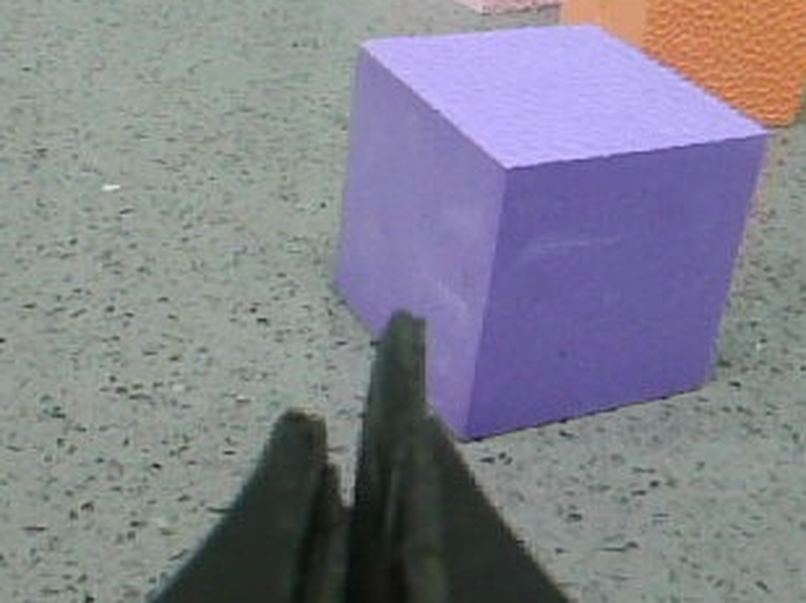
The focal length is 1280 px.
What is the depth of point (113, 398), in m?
0.244
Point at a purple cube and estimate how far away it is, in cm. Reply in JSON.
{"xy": [546, 199], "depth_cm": 22.3}
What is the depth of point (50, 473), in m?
0.224
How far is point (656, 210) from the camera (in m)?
0.236
